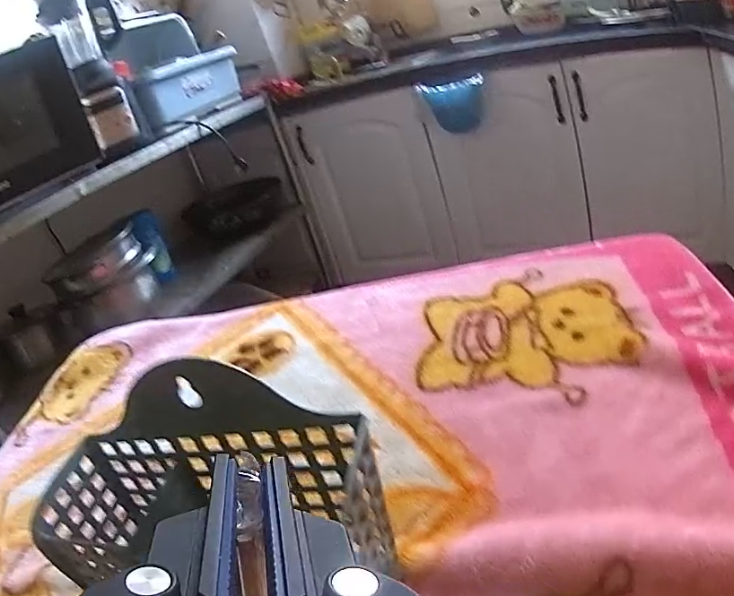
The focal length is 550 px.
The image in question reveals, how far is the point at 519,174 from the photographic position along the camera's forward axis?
1.451 metres

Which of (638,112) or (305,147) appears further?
(305,147)

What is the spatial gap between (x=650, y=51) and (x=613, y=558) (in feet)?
4.310

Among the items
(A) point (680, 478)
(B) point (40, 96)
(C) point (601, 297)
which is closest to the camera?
(A) point (680, 478)

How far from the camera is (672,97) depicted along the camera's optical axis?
1187mm

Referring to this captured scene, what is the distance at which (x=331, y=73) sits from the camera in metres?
1.799

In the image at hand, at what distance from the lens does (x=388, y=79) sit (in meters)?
1.436

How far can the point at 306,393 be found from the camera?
0.495 m

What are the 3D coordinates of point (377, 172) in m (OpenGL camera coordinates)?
(0.038, 0.367, -1.596)

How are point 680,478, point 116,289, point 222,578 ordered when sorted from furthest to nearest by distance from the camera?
point 116,289, point 680,478, point 222,578

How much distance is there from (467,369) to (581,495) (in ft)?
0.563

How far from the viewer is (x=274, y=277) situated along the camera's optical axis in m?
1.741

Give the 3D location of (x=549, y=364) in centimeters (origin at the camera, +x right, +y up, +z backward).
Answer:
(15.5, -5.2, -44.3)

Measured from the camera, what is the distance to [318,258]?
176.2cm

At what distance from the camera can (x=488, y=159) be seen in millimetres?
1459

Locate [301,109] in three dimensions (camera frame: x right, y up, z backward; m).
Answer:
(-0.178, 0.563, -1.573)

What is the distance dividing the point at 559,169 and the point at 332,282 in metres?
0.814

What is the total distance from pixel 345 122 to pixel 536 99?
0.553 m

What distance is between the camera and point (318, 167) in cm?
165.3

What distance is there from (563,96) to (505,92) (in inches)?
6.12

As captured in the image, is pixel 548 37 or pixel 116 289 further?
pixel 548 37

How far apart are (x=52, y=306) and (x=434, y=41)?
154.0 cm

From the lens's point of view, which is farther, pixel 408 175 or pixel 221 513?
pixel 408 175
